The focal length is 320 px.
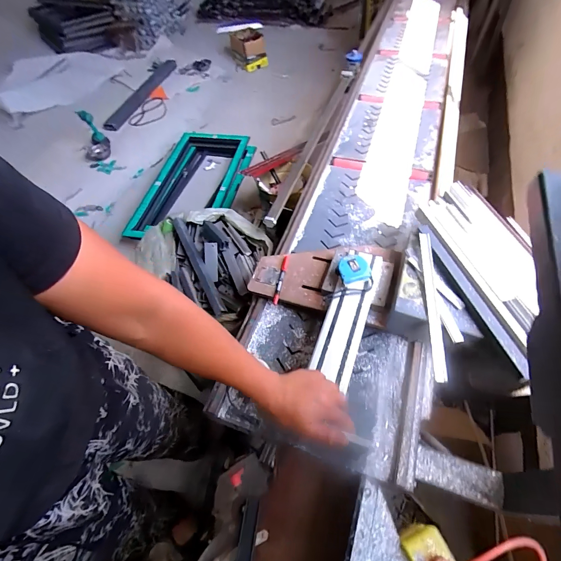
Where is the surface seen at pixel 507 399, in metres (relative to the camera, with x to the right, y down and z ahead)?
(0.528, 0.278, 0.748)

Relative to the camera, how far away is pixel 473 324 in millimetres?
601

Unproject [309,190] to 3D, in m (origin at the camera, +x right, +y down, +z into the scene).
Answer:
(0.093, -0.284, 1.016)

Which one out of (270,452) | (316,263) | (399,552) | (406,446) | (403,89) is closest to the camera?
(399,552)

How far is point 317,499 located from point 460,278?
49.3 centimetres

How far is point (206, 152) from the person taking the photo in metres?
2.30

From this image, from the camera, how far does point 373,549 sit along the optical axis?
1.667 feet

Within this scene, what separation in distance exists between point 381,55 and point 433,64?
0.26m

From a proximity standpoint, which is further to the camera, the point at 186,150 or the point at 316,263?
the point at 186,150

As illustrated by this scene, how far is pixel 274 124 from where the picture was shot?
2.60 m

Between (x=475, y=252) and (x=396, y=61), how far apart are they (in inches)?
49.69

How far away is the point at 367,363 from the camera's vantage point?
0.69 meters

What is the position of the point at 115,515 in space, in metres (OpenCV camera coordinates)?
(-0.298, 0.425, 0.580)

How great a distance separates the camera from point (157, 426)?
26.20 inches

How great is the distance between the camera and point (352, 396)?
657 millimetres

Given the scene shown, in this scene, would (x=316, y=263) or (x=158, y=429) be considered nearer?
(x=158, y=429)

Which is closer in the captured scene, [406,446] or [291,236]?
[406,446]

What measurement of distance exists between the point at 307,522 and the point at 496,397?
52.8 cm

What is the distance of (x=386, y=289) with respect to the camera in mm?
714

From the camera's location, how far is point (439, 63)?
1447 millimetres

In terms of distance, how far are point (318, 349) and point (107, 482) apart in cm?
43.8

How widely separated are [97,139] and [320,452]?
2660 mm

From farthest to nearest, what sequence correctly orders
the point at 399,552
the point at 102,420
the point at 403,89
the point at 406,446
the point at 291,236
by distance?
the point at 403,89, the point at 291,236, the point at 406,446, the point at 399,552, the point at 102,420
